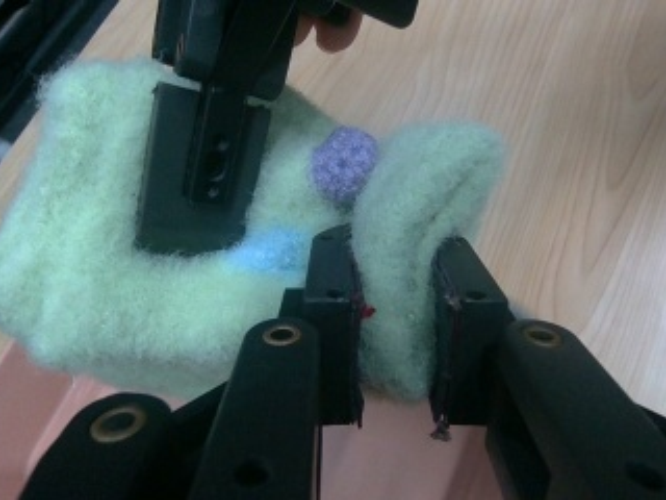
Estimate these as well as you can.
[request] Quick one: depth of the point at (423, 155) (mm)?
[reply] The camera is 91 mm from the point at (423, 155).
[request] nearer the camera? the point at (600, 221) or the point at (213, 255)
[reply] The point at (213, 255) sits closer.
[request] Given the point at (513, 361) and the point at (121, 265), return the one farther from the camera.
[reply] The point at (121, 265), I'd say.
[request] What's the distance to the point at (1, 419) from the camera position (mm)?
[reply] 249 mm, roughly.
[request] Tell me the distance between the point at (423, 155) and the point at (121, 265). In mm, please.
[reply] ~63 mm
[request] Can you tell how far the point at (365, 421) is from the camera (mm)?
[reply] I'd estimate 218 mm.
[request] Measure how far the point at (600, 221) and the point at (365, 421) are from each other. In mm, please.
[reply] 154 mm
